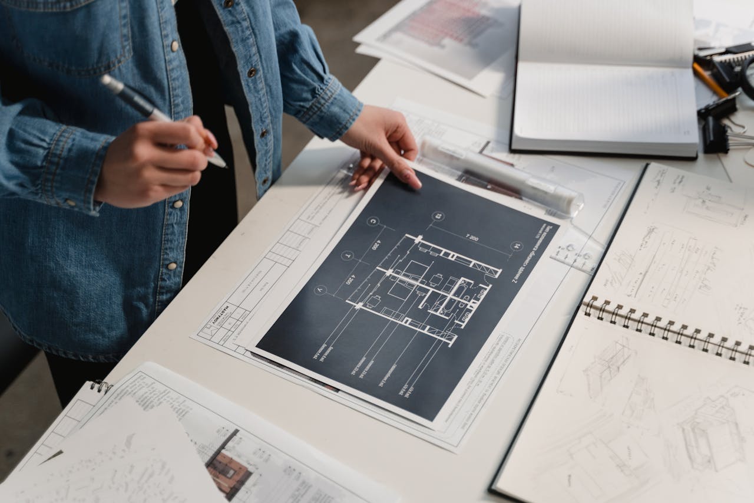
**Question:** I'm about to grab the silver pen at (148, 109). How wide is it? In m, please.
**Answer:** 0.012 metres

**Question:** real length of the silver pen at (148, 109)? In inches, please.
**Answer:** 5.2 inches

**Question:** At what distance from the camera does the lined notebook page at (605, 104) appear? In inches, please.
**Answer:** 49.2 inches

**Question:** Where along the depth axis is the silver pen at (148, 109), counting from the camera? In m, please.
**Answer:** 0.976 metres

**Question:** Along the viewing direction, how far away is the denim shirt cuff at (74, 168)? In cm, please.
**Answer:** 97.0 centimetres

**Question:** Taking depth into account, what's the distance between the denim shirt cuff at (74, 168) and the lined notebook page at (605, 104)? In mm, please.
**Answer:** 599 millimetres

